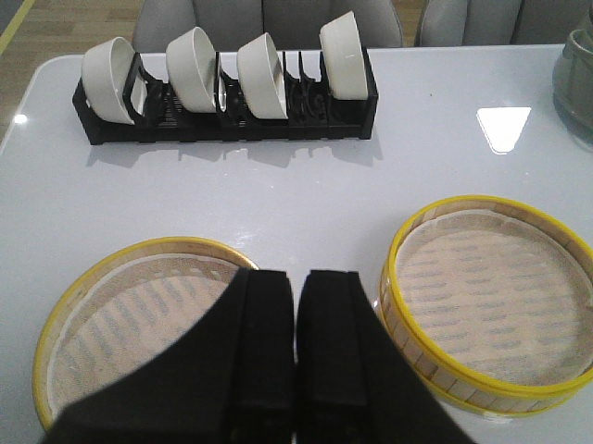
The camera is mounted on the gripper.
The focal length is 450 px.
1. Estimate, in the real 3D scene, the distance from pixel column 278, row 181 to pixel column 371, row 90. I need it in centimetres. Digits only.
17.4
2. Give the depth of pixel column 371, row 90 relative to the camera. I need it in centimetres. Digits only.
60.9
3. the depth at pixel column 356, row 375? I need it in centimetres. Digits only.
7.8
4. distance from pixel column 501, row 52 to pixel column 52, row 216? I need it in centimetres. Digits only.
75.6
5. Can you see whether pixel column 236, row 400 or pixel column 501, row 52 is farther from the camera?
pixel column 501, row 52
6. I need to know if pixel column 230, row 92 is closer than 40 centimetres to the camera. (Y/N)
N.
